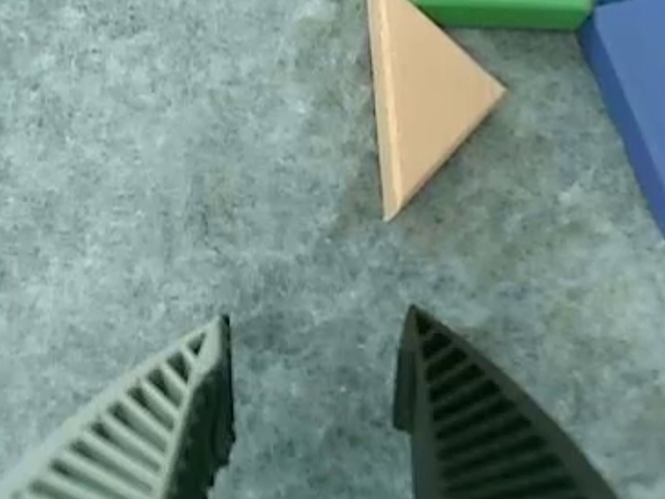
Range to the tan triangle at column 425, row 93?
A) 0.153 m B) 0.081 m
A

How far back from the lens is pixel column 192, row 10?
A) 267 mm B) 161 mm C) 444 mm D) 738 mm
B

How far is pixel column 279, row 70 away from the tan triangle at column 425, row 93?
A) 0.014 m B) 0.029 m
B

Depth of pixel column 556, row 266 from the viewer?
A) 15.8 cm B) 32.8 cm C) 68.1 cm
A

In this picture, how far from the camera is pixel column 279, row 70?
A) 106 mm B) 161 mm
B

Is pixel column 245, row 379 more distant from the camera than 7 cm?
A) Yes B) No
A

